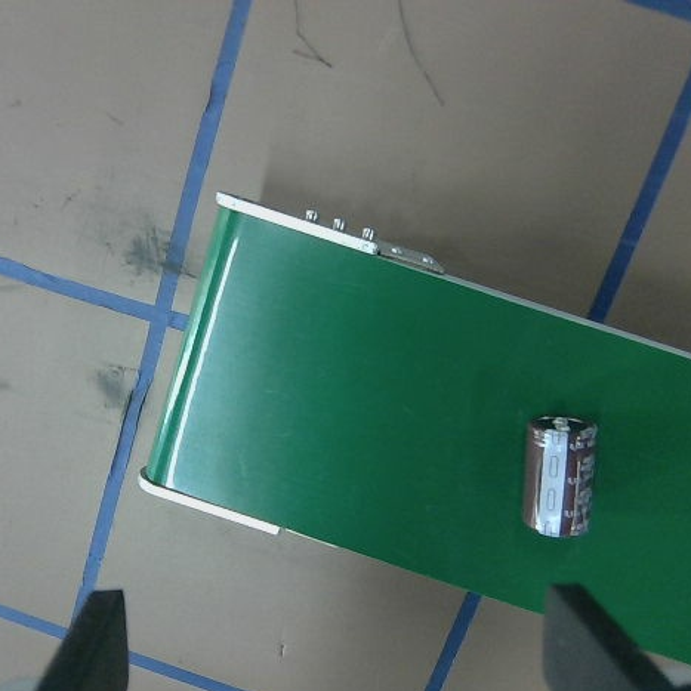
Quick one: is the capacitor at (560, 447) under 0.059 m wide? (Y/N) Y.
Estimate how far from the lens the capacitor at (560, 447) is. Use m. 0.321 m.
